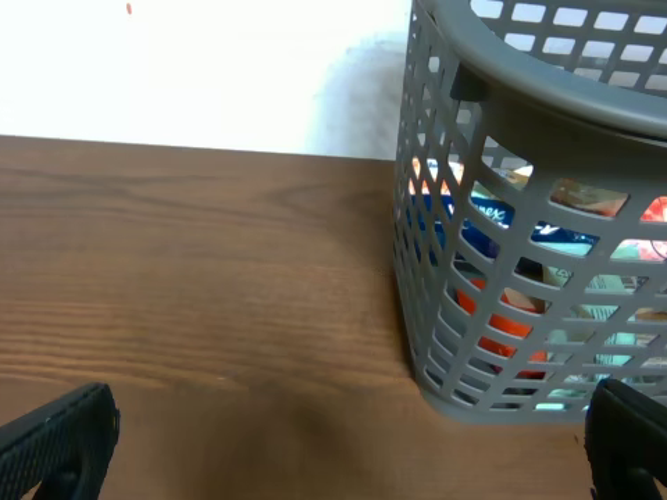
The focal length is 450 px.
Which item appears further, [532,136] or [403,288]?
[403,288]

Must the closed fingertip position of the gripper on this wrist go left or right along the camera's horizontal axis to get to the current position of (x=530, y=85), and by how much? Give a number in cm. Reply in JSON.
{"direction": "right", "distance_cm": 6.8}

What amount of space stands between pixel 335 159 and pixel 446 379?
14.77 inches

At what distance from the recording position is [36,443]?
7.0cm

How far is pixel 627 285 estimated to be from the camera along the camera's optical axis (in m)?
0.220

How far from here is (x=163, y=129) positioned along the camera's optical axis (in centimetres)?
58.6

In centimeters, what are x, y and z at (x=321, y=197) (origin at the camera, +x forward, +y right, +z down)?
(54.5, -1.4, -6.3)

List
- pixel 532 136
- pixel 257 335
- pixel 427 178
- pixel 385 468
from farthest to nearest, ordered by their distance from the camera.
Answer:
pixel 257 335, pixel 385 468, pixel 427 178, pixel 532 136

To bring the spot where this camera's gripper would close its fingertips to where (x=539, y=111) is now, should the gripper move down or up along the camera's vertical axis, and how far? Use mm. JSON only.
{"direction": "up", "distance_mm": 84}

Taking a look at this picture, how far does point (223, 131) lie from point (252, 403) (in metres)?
0.376

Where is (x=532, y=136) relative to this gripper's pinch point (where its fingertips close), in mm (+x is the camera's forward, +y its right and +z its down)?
(77, 78, -77)

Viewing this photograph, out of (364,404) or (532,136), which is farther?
(364,404)

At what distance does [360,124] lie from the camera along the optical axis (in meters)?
0.592

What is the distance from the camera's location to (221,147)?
0.604m

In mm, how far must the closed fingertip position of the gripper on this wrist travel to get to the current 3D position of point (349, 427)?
265

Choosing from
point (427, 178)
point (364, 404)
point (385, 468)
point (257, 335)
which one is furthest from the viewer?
point (257, 335)

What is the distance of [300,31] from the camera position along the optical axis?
1.682 ft

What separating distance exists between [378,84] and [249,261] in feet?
0.912

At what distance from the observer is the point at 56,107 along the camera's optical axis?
560mm

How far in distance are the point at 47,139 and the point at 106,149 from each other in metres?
0.079

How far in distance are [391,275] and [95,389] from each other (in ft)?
1.275

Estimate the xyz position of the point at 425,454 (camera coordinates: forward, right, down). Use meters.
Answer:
(0.331, 0.068, 0.151)

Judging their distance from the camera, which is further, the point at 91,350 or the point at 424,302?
the point at 91,350

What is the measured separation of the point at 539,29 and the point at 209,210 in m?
0.367

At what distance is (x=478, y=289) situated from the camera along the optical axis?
243 millimetres

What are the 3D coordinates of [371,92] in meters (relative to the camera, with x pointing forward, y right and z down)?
(0.563, 0.048, -0.197)

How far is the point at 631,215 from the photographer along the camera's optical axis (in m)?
0.180
